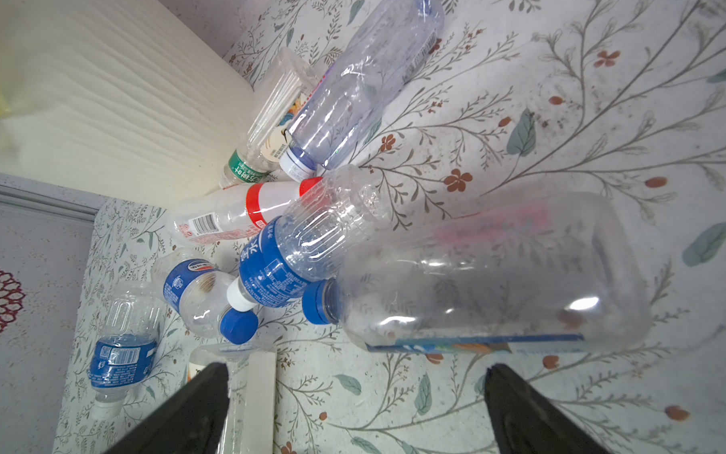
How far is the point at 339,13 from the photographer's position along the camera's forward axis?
332 millimetres

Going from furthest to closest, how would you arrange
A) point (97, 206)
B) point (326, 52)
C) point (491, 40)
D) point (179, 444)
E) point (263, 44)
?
point (97, 206) → point (263, 44) → point (326, 52) → point (491, 40) → point (179, 444)

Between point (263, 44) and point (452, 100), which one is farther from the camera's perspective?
point (263, 44)

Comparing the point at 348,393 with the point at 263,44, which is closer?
the point at 348,393

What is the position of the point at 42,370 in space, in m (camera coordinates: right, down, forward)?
(-0.702, 0.295, 0.580)

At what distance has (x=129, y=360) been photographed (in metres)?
0.347

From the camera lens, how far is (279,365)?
25.5 cm

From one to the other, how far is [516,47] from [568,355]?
198 mm

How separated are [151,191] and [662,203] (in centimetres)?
45.9

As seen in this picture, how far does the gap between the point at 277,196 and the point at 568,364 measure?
240 mm

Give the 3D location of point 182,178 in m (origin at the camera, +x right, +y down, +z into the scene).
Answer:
(-0.225, -0.056, 0.332)

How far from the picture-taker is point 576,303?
10.1cm

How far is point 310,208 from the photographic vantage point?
0.637ft

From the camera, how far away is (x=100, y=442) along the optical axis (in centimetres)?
40.9

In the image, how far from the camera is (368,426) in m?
0.195

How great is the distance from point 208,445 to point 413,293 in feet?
0.314

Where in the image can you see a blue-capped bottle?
(476, 275)

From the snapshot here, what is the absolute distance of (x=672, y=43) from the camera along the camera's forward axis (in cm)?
15.3
